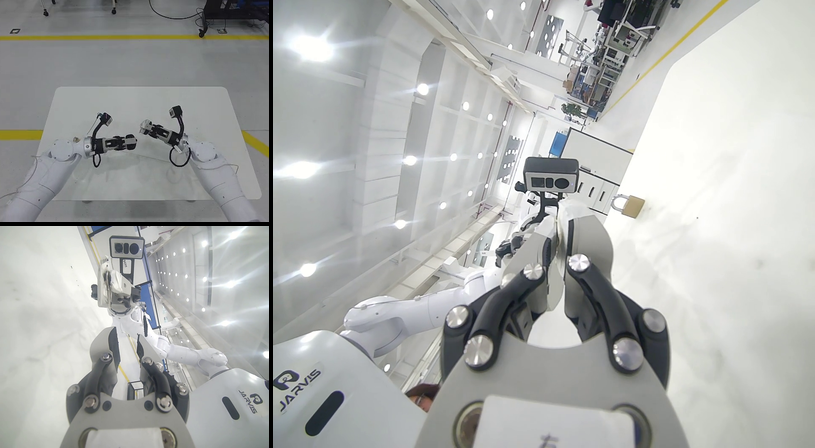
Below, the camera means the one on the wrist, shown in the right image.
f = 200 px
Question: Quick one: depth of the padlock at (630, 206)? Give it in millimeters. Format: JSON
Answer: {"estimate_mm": 434}

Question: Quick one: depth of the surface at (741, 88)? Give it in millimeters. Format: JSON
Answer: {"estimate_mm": 251}

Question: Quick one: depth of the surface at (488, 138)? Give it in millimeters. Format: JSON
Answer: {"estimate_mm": 6206}

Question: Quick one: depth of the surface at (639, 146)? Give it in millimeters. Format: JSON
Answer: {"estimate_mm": 552}

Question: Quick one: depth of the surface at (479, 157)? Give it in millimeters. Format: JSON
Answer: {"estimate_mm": 6046}

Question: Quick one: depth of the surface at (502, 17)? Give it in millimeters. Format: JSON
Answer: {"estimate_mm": 4652}

